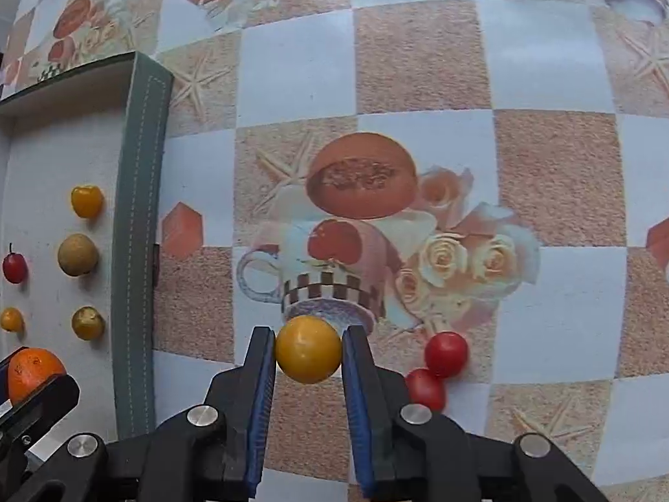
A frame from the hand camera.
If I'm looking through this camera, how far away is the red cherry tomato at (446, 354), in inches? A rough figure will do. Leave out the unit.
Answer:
6
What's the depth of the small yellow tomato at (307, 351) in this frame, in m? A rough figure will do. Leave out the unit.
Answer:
0.11
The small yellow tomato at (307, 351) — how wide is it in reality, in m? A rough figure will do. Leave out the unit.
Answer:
0.02
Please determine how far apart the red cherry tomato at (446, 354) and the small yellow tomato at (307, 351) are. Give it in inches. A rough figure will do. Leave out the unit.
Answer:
3
